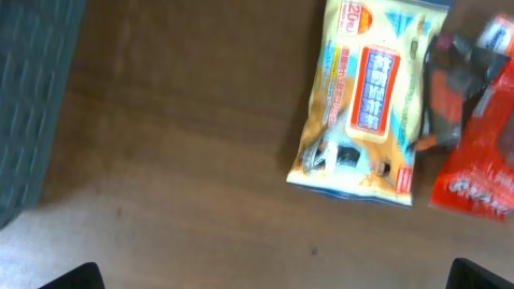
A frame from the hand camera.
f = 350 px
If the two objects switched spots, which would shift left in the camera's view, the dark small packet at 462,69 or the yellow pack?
the dark small packet
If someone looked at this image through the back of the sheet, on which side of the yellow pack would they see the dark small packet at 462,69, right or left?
left
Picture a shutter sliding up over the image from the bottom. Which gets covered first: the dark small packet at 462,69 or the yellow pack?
the dark small packet
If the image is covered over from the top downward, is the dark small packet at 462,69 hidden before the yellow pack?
no
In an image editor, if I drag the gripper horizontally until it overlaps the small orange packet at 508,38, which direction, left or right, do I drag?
right
